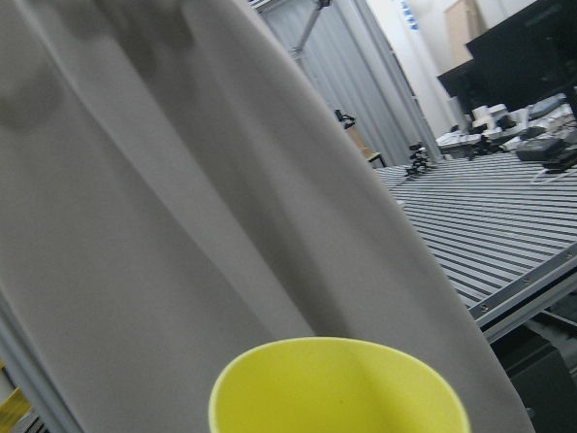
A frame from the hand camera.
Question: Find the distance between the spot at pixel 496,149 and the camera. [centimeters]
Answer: Somewhere near 155.8 centimeters.

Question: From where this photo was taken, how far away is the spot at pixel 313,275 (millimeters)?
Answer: About 633 millimeters.

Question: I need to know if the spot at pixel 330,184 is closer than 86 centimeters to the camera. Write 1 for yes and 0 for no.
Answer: 1

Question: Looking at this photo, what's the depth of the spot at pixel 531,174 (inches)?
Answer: It's about 43.9 inches away.

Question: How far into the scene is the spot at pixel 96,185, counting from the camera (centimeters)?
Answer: That's 63.8 centimeters.

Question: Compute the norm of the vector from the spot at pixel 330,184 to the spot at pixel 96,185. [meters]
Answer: Around 0.328 meters, point to point.

